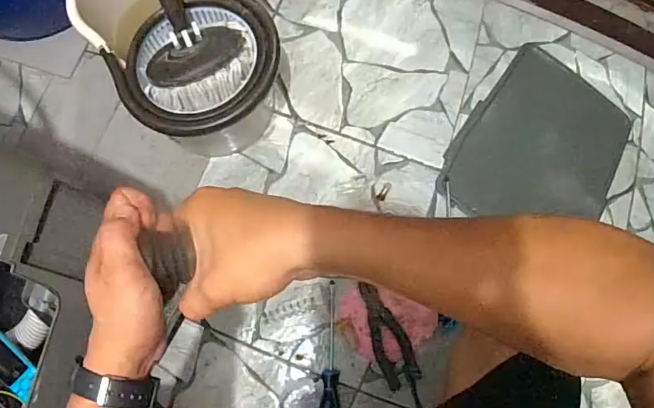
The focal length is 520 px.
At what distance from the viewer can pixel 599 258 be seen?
248mm

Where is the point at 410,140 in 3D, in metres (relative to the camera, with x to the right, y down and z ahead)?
(0.152, -0.112, 0.922)

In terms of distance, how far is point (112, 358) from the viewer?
0.311m

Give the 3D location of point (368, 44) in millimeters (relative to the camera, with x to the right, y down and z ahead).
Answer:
(87, -306, 966)

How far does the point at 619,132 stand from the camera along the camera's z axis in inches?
36.44

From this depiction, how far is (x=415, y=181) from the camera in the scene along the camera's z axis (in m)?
0.910

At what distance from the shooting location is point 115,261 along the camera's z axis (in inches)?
12.17

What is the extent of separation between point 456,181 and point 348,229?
0.644 m

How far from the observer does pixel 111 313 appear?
0.306m

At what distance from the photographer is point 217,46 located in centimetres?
75.6

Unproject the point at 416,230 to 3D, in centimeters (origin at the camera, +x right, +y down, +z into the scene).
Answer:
(5.1, 1.5, 29.1)

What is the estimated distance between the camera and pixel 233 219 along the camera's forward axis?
0.321 m

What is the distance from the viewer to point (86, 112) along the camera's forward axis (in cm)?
93.1
